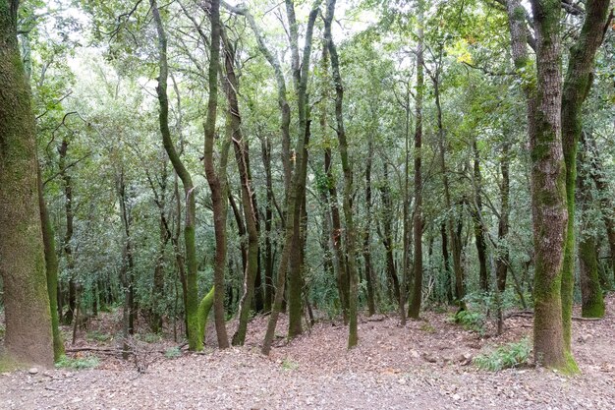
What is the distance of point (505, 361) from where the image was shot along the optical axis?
18.6 ft

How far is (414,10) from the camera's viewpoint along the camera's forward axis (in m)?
8.06

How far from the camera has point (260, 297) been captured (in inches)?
660

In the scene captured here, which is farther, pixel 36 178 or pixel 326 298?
pixel 326 298

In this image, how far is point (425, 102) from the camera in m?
12.3

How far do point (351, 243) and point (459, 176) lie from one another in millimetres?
5244

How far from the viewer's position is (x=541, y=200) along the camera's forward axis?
5.13 m

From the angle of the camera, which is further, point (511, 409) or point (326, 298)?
point (326, 298)

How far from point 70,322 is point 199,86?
45.2 feet

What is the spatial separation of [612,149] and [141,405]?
34.8 ft

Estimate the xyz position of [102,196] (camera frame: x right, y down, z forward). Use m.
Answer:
(-6.79, -0.29, 12.92)

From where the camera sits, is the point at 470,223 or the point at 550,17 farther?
the point at 470,223

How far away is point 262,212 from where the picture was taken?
59.2 feet

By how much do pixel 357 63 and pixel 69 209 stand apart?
10.5 m

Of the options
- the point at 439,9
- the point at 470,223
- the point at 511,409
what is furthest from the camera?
the point at 470,223

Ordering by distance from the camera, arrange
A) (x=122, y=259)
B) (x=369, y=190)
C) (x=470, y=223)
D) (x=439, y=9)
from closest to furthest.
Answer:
(x=439, y=9) → (x=122, y=259) → (x=369, y=190) → (x=470, y=223)

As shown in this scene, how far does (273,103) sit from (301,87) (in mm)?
4730

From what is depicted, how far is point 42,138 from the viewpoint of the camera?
10.2 meters

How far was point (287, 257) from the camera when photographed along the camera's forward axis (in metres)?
7.90

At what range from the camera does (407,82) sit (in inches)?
423

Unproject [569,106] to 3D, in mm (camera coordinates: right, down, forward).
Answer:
(3643, -1367, 5426)

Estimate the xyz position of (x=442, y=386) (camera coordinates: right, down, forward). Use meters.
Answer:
(1.75, 2.35, 5.04)

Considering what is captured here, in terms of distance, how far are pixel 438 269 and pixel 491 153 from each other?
10.2 m
